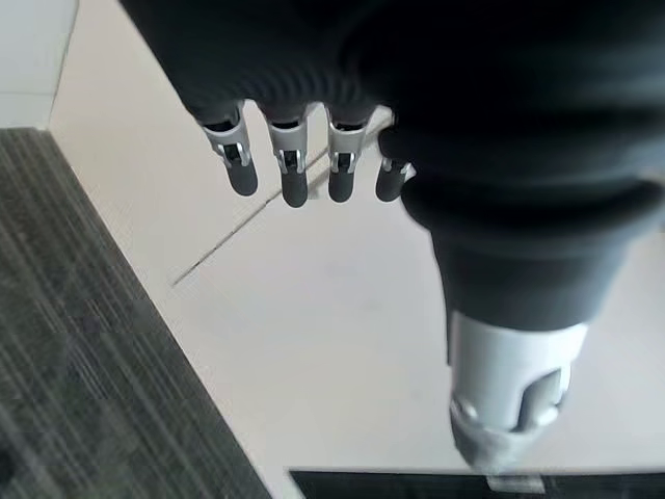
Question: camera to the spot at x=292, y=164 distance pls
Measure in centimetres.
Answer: 16.4

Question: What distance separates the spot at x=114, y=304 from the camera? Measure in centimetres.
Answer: 59.3

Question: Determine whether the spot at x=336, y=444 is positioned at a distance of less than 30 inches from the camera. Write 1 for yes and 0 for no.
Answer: 1

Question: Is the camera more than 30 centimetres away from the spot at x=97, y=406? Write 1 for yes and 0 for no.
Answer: 1

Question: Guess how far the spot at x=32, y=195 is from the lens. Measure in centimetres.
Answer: 56.7

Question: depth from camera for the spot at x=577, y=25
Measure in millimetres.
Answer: 38

